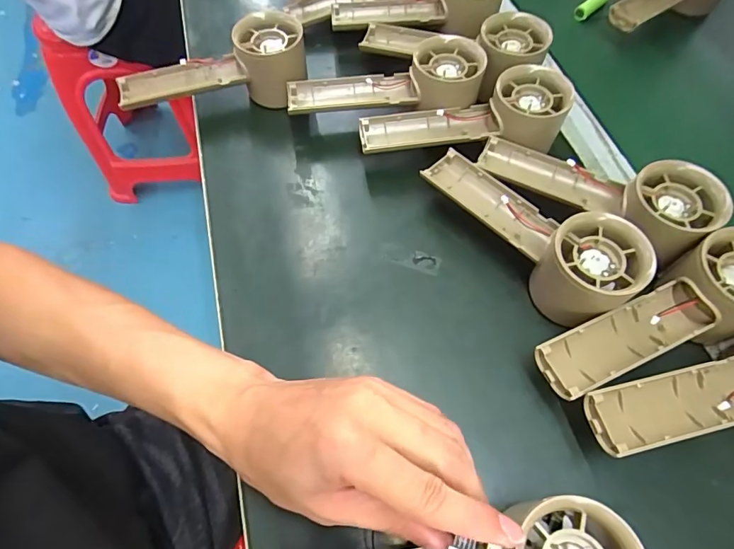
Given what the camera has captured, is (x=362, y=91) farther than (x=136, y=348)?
Yes

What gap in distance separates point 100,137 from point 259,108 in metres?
0.982

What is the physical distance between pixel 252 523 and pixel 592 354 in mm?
220

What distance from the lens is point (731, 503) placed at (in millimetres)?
245

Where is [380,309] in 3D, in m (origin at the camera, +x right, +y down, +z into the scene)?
(0.009, 0.024, 0.305)

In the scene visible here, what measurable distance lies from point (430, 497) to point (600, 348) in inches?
5.95

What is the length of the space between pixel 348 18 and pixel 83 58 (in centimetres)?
86.2

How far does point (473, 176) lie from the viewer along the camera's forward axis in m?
0.325

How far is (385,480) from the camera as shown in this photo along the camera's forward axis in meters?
0.178

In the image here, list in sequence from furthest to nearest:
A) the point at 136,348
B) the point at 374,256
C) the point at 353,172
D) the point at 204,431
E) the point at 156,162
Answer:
the point at 156,162 > the point at 353,172 > the point at 374,256 > the point at 136,348 > the point at 204,431

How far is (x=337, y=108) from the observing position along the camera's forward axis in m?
0.360

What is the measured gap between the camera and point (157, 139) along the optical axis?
1.492 m

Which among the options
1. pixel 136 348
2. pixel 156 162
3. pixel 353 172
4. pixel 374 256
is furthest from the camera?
pixel 156 162

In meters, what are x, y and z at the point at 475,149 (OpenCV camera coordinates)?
(0.085, -0.099, 0.349)

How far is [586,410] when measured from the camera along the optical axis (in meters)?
0.243

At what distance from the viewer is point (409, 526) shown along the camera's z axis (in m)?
0.192

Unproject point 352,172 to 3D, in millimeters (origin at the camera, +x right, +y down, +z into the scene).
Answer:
(-12, -84, 367)

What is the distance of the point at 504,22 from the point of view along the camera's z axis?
0.370 meters

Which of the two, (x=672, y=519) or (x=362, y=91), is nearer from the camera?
(x=672, y=519)

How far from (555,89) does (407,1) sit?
7.17 inches

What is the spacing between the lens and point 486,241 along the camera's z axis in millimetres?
340
